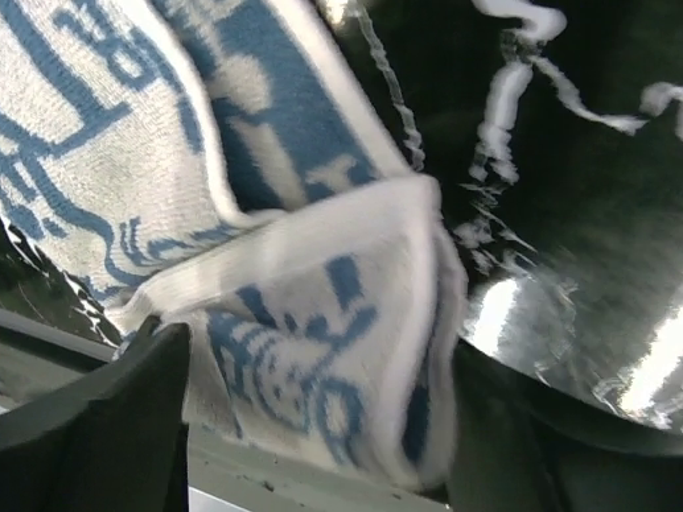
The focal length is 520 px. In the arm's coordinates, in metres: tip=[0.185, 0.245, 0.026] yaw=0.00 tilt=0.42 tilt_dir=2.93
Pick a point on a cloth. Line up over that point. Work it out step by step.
Cloth: pixel (151, 103)
Where the gripper would land: (304, 334)
Error right in the picture: about -0.044 m
Error up in the picture: about 0.059 m
Picture right, in the arm's axes = (cos(yaw), sin(yaw)) = (cos(0.00), sin(0.00)) = (1.000, 0.000)
Picture up, in the arm's axes = (-sin(yaw), cos(yaw)) = (0.000, 1.000)
Move = error right * picture right + error up * picture up = -0.044 * (1.000, 0.000) + 0.059 * (0.000, 1.000) = (-0.044, 0.059) m
Target = tip + move = (0.185, 0.245) + (-0.044, 0.059) = (0.141, 0.304) m
Length of the move = sqrt((-0.044)^2 + 0.059^2) = 0.074 m
Lined up to begin with (within 0.02 m)? 0.074 >= 0.02, so no
